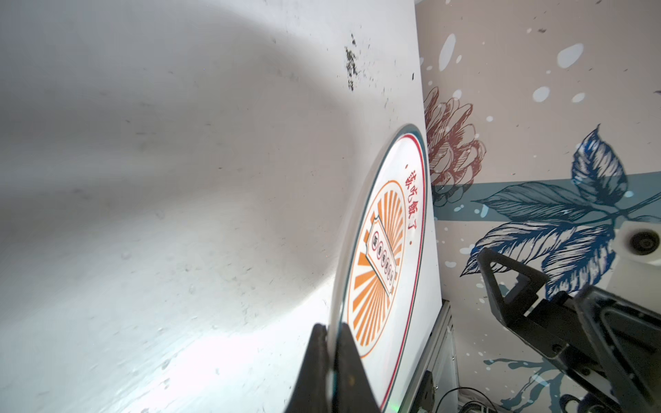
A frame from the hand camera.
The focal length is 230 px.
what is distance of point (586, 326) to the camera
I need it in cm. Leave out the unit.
14.7
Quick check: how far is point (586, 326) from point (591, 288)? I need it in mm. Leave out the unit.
23
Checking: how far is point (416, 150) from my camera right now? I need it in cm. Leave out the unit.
16.5
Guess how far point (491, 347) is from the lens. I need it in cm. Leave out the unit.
59.8
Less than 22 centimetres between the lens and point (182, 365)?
yes
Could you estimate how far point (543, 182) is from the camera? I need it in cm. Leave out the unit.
45.5
